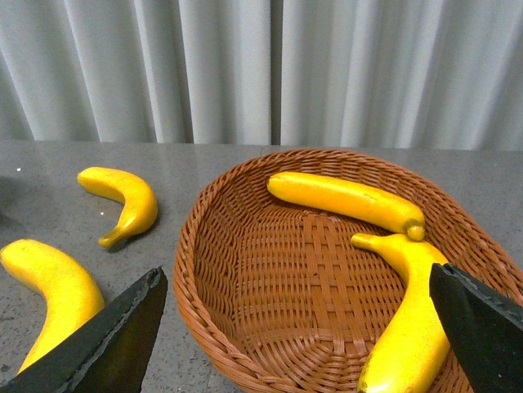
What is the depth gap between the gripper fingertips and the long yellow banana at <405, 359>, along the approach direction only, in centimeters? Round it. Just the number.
4

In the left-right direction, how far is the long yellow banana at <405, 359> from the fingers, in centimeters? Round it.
right 8

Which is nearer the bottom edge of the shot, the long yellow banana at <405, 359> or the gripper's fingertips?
The long yellow banana at <405, 359>.

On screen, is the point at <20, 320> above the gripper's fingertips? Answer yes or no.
No.

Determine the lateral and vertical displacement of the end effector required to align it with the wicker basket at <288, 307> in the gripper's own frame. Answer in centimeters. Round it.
right 1; down 14

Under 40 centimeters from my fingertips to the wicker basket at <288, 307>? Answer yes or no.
Yes.

